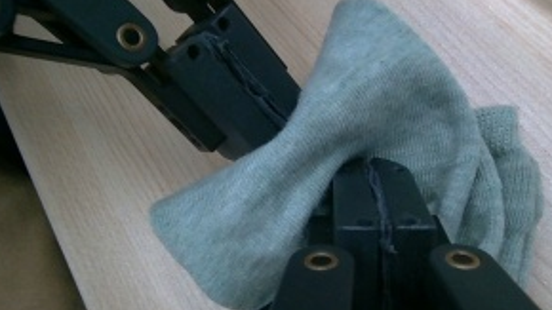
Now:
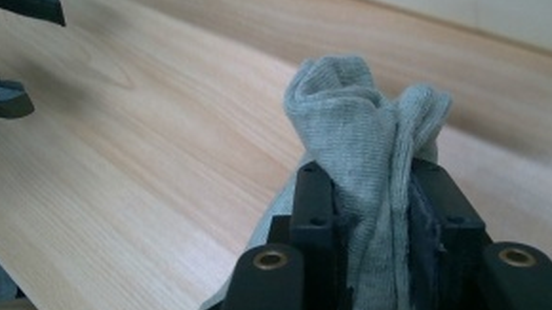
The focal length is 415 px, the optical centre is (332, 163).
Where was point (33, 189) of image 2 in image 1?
hidden
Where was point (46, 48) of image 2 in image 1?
out of view
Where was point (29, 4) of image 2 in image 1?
out of view
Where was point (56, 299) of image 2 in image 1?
[59, 169]
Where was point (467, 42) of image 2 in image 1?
out of view
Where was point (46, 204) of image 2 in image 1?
hidden
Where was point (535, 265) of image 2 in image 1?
on the gripper
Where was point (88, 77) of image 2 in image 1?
out of view
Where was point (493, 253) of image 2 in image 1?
on the gripper
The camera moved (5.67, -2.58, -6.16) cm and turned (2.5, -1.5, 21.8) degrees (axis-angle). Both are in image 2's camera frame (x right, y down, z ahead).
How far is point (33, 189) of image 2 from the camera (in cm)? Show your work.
In image 1: hidden, so can't triangulate
Depth by eye ~ 24.4 cm
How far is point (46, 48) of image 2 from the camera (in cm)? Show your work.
In image 1: out of view, so can't triangulate
Depth by eye ~ 28.2 cm
